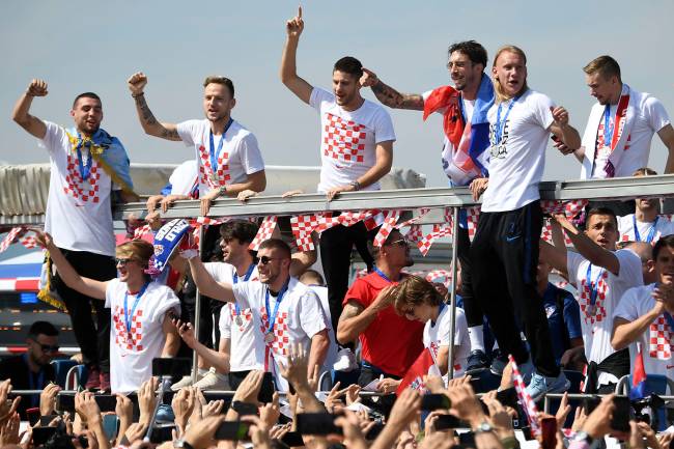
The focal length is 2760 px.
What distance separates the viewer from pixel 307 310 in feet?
62.0

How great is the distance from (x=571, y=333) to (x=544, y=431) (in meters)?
7.64

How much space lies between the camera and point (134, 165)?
35.1 m

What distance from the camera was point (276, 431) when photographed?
14555 millimetres

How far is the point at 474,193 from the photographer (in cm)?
1761

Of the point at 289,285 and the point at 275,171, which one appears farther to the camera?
the point at 275,171

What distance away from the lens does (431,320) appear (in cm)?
1845

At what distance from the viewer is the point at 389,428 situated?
10.4 meters

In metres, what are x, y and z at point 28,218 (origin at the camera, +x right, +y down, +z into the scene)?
(-2.73, -0.06, 24.48)

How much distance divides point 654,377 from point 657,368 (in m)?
0.41

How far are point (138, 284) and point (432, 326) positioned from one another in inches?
110

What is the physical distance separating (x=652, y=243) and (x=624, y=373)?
7.98ft

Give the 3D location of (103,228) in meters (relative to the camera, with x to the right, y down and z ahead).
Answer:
(-1.81, 0.03, 21.42)

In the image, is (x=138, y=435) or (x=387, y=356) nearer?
(x=138, y=435)

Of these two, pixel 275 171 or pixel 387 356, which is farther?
pixel 275 171

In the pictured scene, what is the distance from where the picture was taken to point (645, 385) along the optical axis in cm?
1662

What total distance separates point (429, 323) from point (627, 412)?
23.0 ft

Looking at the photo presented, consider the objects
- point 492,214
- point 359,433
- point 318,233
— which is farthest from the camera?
point 318,233

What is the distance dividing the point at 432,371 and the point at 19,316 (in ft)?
72.4

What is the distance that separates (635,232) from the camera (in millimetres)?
20672

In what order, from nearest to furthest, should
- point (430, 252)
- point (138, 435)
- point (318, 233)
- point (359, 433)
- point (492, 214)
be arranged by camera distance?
1. point (359, 433)
2. point (138, 435)
3. point (492, 214)
4. point (318, 233)
5. point (430, 252)

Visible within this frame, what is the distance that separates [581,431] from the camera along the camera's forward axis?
1097 centimetres

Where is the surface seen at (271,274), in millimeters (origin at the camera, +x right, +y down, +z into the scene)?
(-453, 342, 18984)
